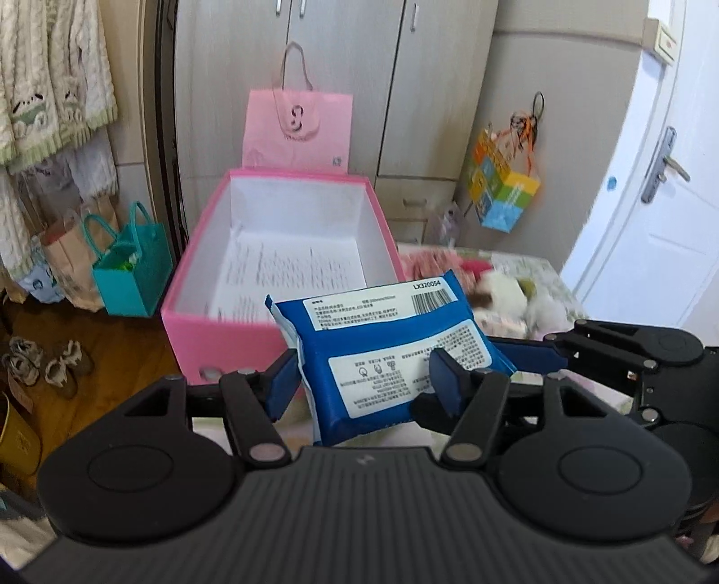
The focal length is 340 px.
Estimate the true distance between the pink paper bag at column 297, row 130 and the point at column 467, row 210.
Approximately 70.3 centimetres.

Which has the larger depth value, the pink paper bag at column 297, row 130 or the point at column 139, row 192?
The point at column 139, row 192.

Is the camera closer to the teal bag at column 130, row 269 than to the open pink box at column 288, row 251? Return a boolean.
False

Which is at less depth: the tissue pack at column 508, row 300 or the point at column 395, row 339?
The point at column 395, row 339.

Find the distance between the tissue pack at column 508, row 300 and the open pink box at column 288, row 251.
Approximately 31.0 centimetres.

